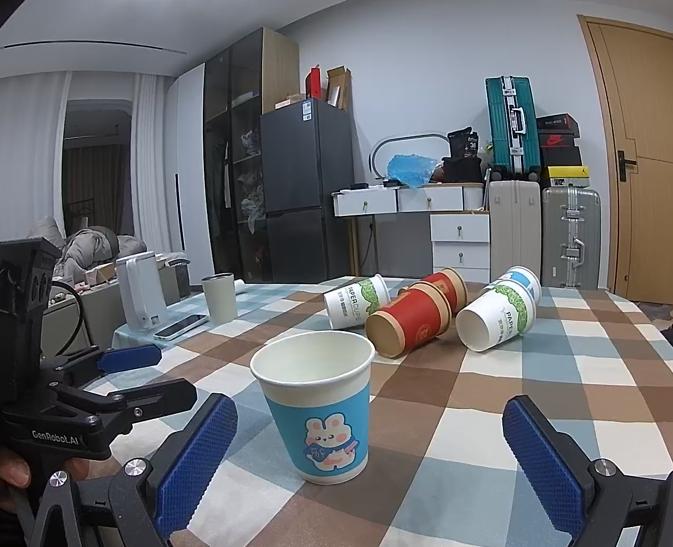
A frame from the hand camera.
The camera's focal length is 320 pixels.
Looking at this photo, what's the depth of the spot at pixel (456, 261)? A rough figure will do.
about 6ft
the depth at the spot at pixel (109, 201)? A rough figure will do.
about 11ft
What distance separates the spot at pixel (466, 188) from the camera? A rough figure will do.
about 6ft
Could you estimate how far the spot at pixel (350, 237) is from the camera? A rough figure will do.
about 8ft
